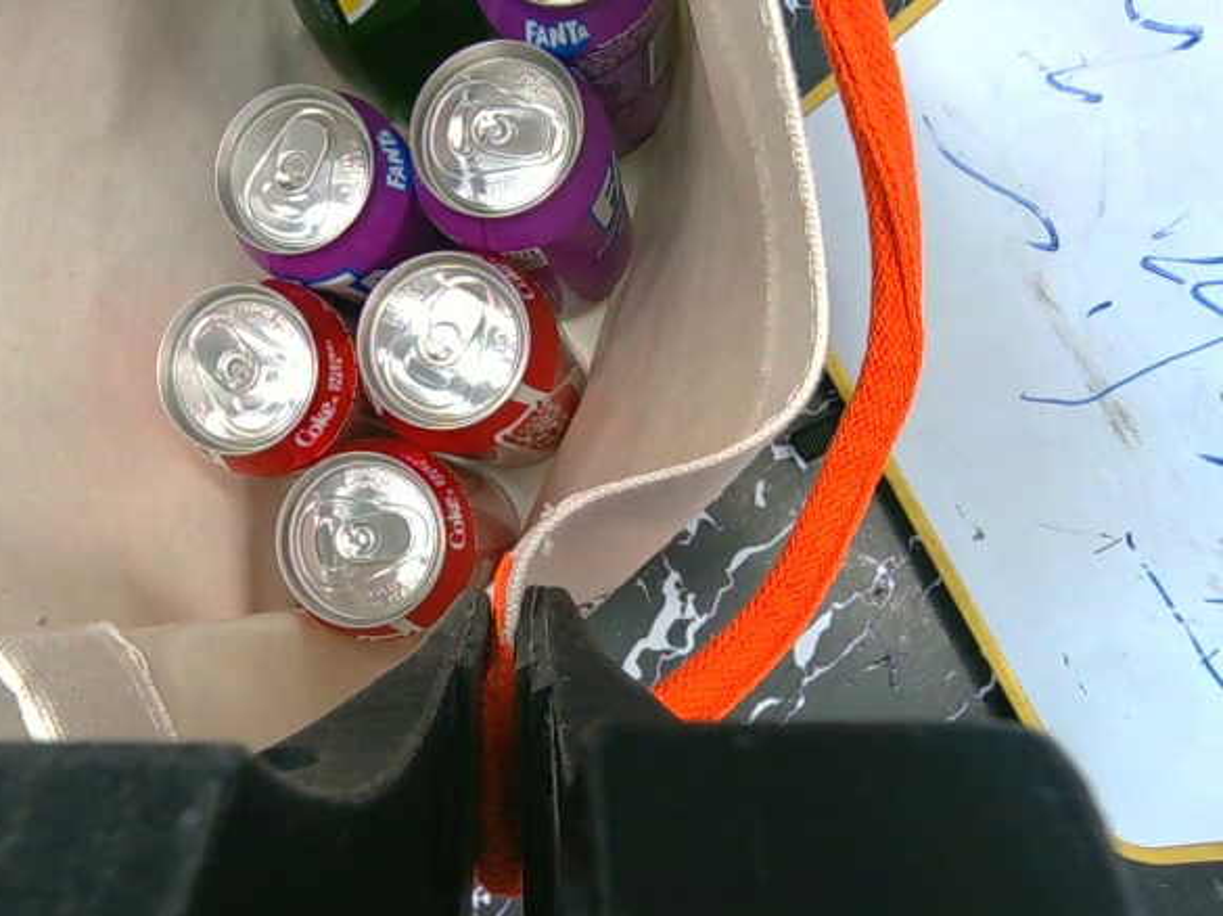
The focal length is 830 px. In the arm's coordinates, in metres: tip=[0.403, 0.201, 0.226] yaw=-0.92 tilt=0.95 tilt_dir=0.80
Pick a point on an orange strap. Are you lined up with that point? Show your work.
Orange strap: at (872, 429)
Going straight down, the gripper lands at: (510, 602)
Gap right in the picture ≈ 0.062 m
Gap up in the picture ≈ 0.030 m
Picture right, in the arm's axes = (cos(yaw), sin(yaw)) = (cos(-0.92), sin(-0.92)) = (0.606, -0.796)
Picture up, in the arm's axes = (-sin(yaw), cos(yaw)) = (0.796, 0.606)
Move = gap right × picture right + gap up × picture up = 0.062 × (0.606, -0.796) + 0.030 × (0.796, 0.606) = (0.061, -0.031) m
New position = tip + move = (0.403, 0.201) + (0.061, -0.031) = (0.464, 0.170) m
Length of the move = √(0.061² + (-0.031)²) = 0.068 m
Lined up (within 0.02 m)? 0.068 ≥ 0.02, so no
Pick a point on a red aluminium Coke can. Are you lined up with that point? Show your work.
Red aluminium Coke can: at (473, 375)
Going straight down, the gripper lands at: (510, 602)
Gap right in the picture ≈ -0.033 m
Gap up in the picture ≈ 0.062 m
Picture right, in the arm's axes = (cos(yaw), sin(yaw)) = (cos(-0.92), sin(-0.92)) = (0.606, -0.796)
Picture up, in the arm's axes = (-sin(yaw), cos(yaw)) = (0.796, 0.606)
Move = gap right × picture right + gap up × picture up = -0.033 × (0.606, -0.796) + 0.062 × (0.796, 0.606) = (0.029, 0.064) m
New position = tip + move = (0.403, 0.201) + (0.029, 0.064) = (0.432, 0.265) m
Length of the move = √(0.029² + 0.064²) = 0.070 m
Lined up (within 0.02 m)? 0.070 ≥ 0.02, so no
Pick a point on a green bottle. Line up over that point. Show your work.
Green bottle: at (383, 42)
Going straight down, the gripper lands at: (510, 602)
Gap right in the picture ≈ -0.070 m
Gap up in the picture ≈ 0.182 m
Picture right, in the arm's axes = (cos(yaw), sin(yaw)) = (cos(-0.92), sin(-0.92)) = (0.606, -0.796)
Picture up, in the arm's axes = (-sin(yaw), cos(yaw)) = (0.796, 0.606)
Move = gap right × picture right + gap up × picture up = -0.070 × (0.606, -0.796) + 0.182 × (0.796, 0.606) = (0.102, 0.166) m
New position = tip + move = (0.403, 0.201) + (0.102, 0.166) = (0.505, 0.367) m
Length of the move = √(0.102² + 0.166²) = 0.195 m
Lined up to begin with (within 0.02 m)? 0.195 ≥ 0.02, so no
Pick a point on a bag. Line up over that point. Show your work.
Bag: at (55, 229)
Going straight down, the gripper lands at: (510, 602)
Gap right in the picture ≈ -0.168 m
Gap up in the picture ≈ 0.111 m
Picture right, in the arm's axes = (cos(yaw), sin(yaw)) = (cos(-0.92), sin(-0.92)) = (0.606, -0.796)
Picture up, in the arm's axes = (-sin(yaw), cos(yaw)) = (0.796, 0.606)
Move = gap right × picture right + gap up × picture up = -0.168 × (0.606, -0.796) + 0.111 × (0.796, 0.606) = (-0.013, 0.201) m
New position = tip + move = (0.403, 0.201) + (-0.013, 0.201) = (0.390, 0.402) m
Length of the move = √((-0.013)² + 0.201²) = 0.201 m
Lined up to begin with (within 0.02 m)? 0.201 ≥ 0.02, so no
